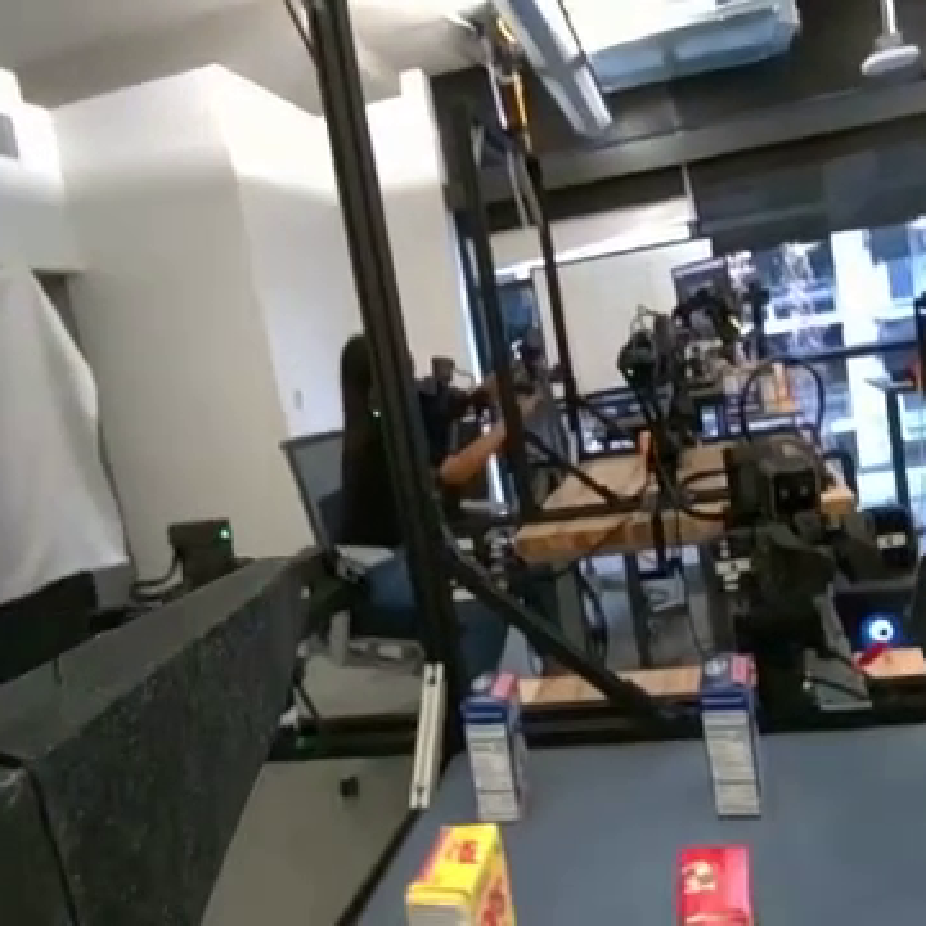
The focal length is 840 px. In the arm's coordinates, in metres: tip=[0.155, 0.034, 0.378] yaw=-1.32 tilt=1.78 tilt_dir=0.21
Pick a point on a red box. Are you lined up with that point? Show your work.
Red box: at (716, 886)
Where the gripper would land if it went straight down: below the image
Offset right in the image ≈ 0.041 m
Offset up in the image ≈ 0.310 m
Image right, in the arm's axes = (cos(yaw), sin(yaw)) = (cos(-1.32), sin(-1.32)) = (0.248, -0.969)
Image up, in the arm's axes = (-sin(yaw), cos(yaw)) = (0.969, 0.248)
Move = offset right * image right + offset up * image up = 0.041 * (0.248, -0.969) + 0.310 * (0.969, 0.248) = (0.311, 0.037) m
New position = tip + move = (0.155, 0.034) + (0.311, 0.037) = (0.466, 0.071) m
Length of the move = sqrt(0.311^2 + 0.037^2) = 0.313 m
Lined up (within 0.02 m)? 0.313 >= 0.02, so no
